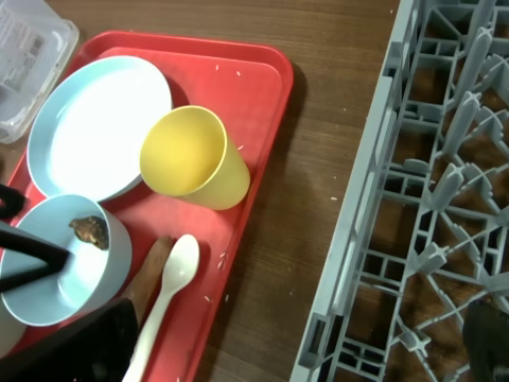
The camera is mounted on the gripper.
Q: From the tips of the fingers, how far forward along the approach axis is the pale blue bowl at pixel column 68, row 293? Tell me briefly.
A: Close to 0.194 m.
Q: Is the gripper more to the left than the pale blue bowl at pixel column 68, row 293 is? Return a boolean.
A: False
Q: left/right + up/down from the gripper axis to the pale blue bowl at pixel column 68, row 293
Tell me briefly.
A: You'd move 0.233 m to the left and 0.165 m down.
